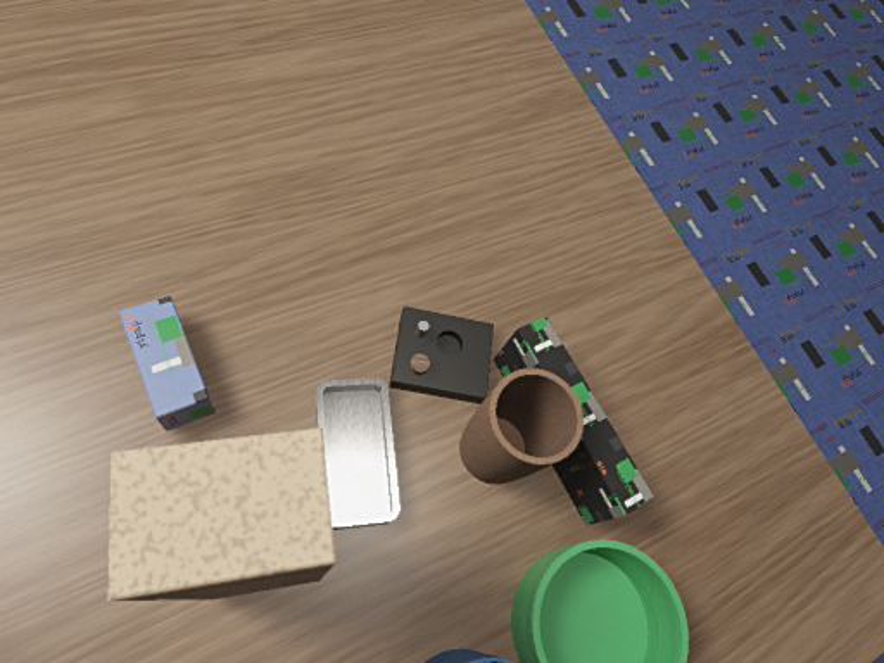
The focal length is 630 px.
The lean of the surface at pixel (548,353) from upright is 90 deg.
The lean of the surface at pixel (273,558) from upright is 90 deg.
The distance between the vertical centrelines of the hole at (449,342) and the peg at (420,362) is 3 centimetres.
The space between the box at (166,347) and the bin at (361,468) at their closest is 6 centimetres.
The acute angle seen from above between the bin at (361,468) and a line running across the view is 83 deg.
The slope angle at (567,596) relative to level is 0 deg.
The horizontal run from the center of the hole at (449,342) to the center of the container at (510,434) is 8 centimetres.
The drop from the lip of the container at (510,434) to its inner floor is 9 centimetres.
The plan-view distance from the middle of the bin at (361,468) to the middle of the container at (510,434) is 10 centimetres.
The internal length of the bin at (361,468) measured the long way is 8 centimetres.
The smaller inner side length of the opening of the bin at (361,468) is 4 centimetres.
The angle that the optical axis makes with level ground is 65 deg.
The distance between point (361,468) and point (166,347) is 14 centimetres.
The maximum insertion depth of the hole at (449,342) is 1 centimetre.
